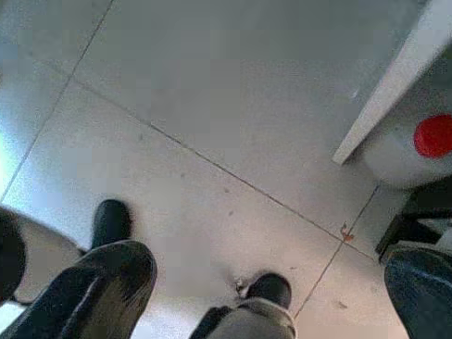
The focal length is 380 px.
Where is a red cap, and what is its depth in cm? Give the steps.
Location: (426, 144)
Opposite edges: (434, 116), (442, 155)
Apparent span = √((442 - 434)² + (155 - 116)²) = 40 px
Real span ≈ 4.7 cm
Distance from the camera = focal length · real span / apparent span = 380 · 4.7 / 40 = 44.6 cm
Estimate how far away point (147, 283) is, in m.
0.100
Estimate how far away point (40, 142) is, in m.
0.664
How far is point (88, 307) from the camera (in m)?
0.067
